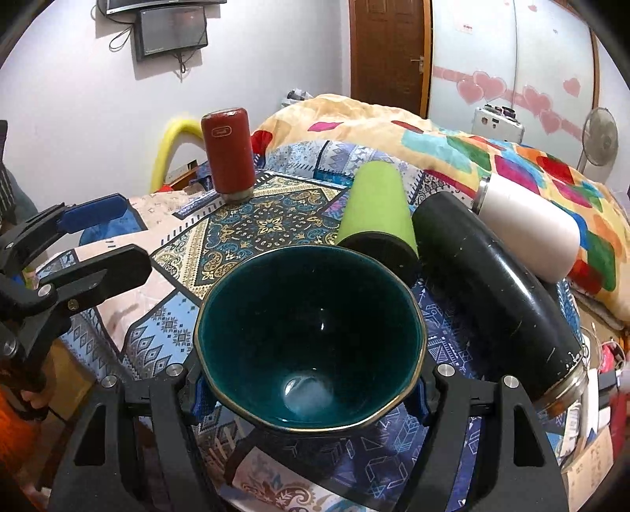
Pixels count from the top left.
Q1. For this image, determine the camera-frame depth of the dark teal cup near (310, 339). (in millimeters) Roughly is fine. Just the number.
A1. 117

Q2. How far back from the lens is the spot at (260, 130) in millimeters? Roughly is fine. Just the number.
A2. 690

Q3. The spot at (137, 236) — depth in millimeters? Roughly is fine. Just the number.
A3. 276

